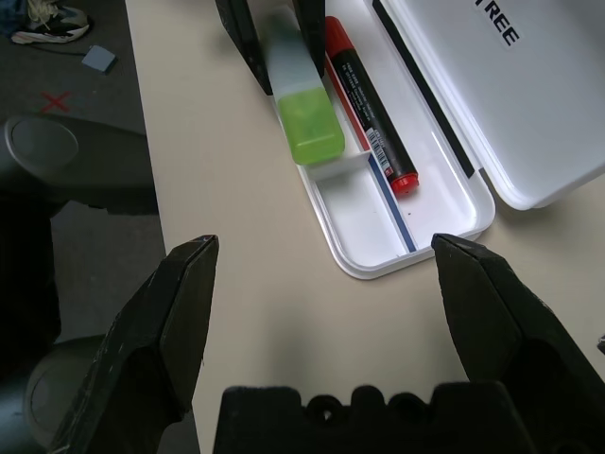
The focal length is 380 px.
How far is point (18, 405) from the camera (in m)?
0.270
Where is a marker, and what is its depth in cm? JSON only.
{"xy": [395, 163], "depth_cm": 19.6}
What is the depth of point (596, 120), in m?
0.137
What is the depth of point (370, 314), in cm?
18.8
